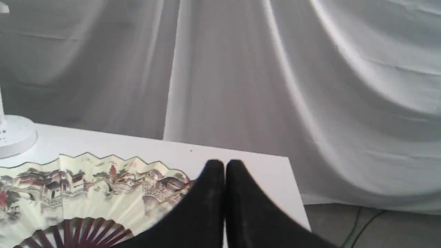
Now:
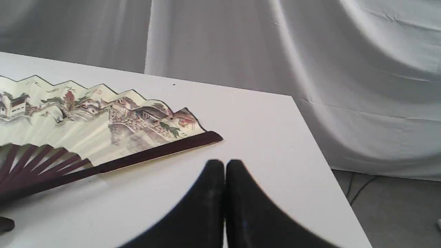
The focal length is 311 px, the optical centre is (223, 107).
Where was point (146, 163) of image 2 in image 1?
hidden
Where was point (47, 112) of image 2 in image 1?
[98, 187]
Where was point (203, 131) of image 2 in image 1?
hidden
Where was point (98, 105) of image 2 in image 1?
[134, 177]
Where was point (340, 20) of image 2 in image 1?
[341, 70]
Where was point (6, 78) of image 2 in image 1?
[66, 156]
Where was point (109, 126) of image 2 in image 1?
[143, 197]
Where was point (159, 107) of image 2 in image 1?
[179, 177]
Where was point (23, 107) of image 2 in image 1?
[82, 184]
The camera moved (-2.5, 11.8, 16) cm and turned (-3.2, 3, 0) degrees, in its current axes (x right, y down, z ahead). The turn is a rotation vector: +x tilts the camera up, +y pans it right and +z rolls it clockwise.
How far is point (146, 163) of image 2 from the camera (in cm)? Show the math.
Match in image 1: hidden, so can't triangulate
Depth: about 42.5 cm
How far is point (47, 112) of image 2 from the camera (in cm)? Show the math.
Match in image 1: (98, 187)
Lens distortion: small
Without the rotation = (98, 187) rotated by (3.2, -3, 0) degrees = (80, 170)
Disparity in y = 170 - 112 = 58 px
Pixels from centre = 170 - 107 = 63 px
Depth = (focal length * move down - pixels from centre * move ahead) / disparity = (311 * 11.8 - 63 * 16) / 58 = (3669.8 - 1008) / 58 = 2661.8 / 58 = 45.9 cm
